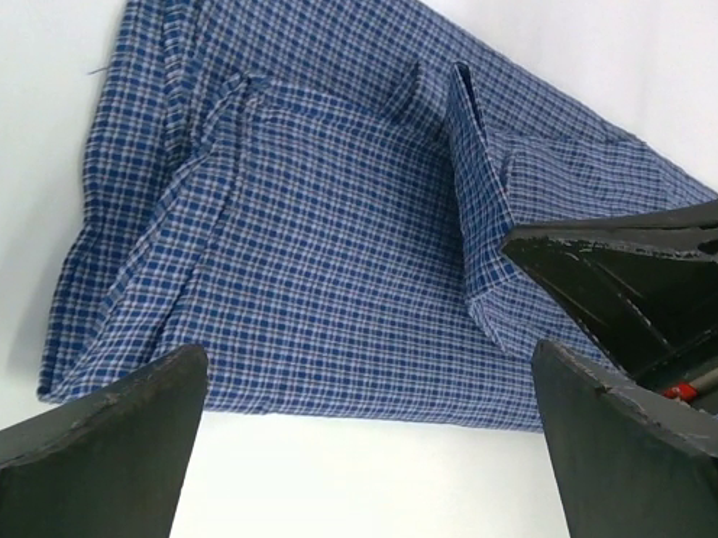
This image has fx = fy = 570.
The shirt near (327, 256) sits 29 cm from the camera.
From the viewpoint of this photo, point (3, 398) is 23 cm away.
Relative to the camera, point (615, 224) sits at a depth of 23 cm.
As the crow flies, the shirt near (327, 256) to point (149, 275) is 9 cm.
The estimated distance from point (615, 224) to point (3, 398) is 27 cm.
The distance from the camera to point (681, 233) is 21 cm.
